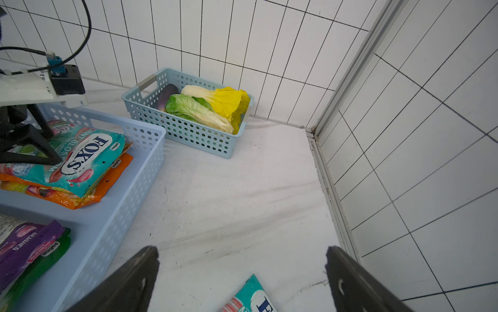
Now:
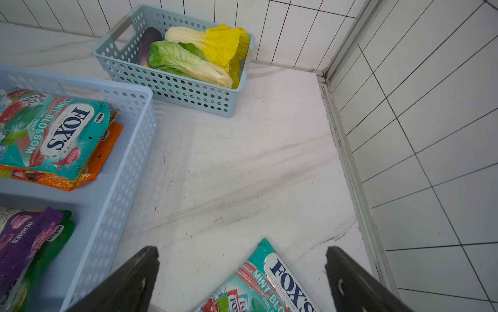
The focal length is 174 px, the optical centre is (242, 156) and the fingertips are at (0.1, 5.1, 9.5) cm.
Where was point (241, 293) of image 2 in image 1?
out of view
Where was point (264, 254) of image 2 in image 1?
[252, 290]
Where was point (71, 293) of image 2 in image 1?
[59, 305]
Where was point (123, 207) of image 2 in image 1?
[121, 228]
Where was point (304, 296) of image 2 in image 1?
out of view
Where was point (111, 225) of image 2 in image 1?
[108, 243]
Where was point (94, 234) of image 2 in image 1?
[93, 247]
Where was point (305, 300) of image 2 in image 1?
out of view
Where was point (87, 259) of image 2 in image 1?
[82, 271]
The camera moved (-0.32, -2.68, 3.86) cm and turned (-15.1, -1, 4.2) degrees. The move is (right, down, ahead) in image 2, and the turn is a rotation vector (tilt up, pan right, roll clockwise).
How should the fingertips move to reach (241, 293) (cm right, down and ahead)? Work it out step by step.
Same point in image 1: out of view, so can't triangulate
Estimated depth ~ 24.4 cm
Right of the camera ~ 0.0 cm
Down from the camera ~ 17.9 cm
From the fingertips = (right, down, depth) - fingertips = (0.0, 17.9, 24.4) - (0.1, 5.1, 9.5) = (-0.1, 12.8, 14.9) cm
Is that point where the fingertips would close? no
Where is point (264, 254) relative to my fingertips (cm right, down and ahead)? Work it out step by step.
Same point in image 1: (252, 290)
Lens distortion: small
Corrected for the turn = (252, 290) rotated by (15.1, 1, -4.2) degrees = (260, 227)
Disparity in y = 227 - 254 = -27 px
Pixels from centre = 227 - 156 = 71 px
Depth = (focal length * move down - pixels from centre * move ahead) / disparity = (174 * (-2.68) - 71 * 3.86) / (-27) = (-466.32 - 274.06) / (-27) = -740.38 / (-27) = 27.4 cm
Right of the camera ~ 3.6 cm
Down from the camera ~ 14.4 cm
From the fingertips = (right, down, depth) - fingertips = (3.6, 14.4, 27.4) - (0.1, 5.1, 9.5) = (3.5, 9.3, 17.9) cm
Is that point where the fingertips would close? no
